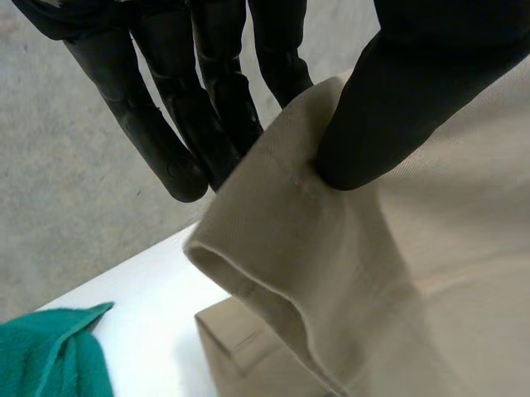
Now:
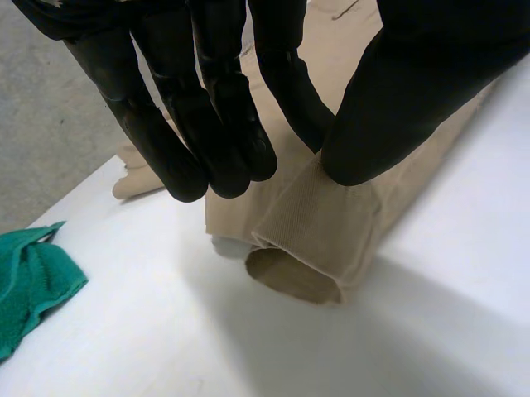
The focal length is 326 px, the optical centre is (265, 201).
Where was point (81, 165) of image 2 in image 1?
[144, 237]
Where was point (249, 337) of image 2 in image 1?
out of view
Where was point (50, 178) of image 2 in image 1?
[111, 244]
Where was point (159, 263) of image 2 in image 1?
out of view
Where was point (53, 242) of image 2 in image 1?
[95, 332]
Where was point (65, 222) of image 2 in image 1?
[114, 302]
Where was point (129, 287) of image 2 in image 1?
out of view
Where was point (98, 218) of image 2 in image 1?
[147, 320]
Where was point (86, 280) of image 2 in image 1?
out of view
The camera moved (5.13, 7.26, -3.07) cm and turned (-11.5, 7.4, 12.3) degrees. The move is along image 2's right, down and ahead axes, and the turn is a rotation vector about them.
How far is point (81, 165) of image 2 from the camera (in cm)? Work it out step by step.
In image 1: (144, 237)
Lens distortion: small
Corrected for the turn = (144, 237) rotated by (11.5, -7.4, -12.3) degrees = (99, 203)
Shift in y = 203 - 165 = 38 px
Pixels from centre = 203 - 201 = 2 px
Depth = (focal length * move down - pixels from centre * move ahead) / shift = (326 * 7.26 - 2 * (-3.07)) / 38 = (2366.76 - (-6.14)) / 38 = 2372.9 / 38 = 62.4 cm
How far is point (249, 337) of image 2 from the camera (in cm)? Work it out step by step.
In image 1: out of view, so can't triangulate
Depth by eye ~ 16.9 cm
